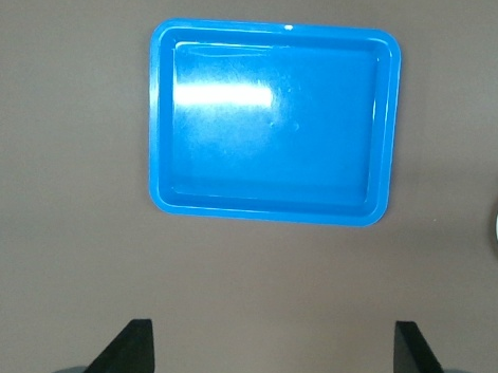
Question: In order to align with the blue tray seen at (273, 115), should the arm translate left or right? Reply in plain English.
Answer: Left, as far as I can tell.

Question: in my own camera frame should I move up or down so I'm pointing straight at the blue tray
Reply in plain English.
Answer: Up in the wrist-cam view.

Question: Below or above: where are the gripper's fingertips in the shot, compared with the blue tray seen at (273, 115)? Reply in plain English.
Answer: In the shot, the gripper's fingertips are below the blue tray seen at (273, 115).

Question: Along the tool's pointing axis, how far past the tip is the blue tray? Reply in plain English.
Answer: 42.7 cm from the fingertips.

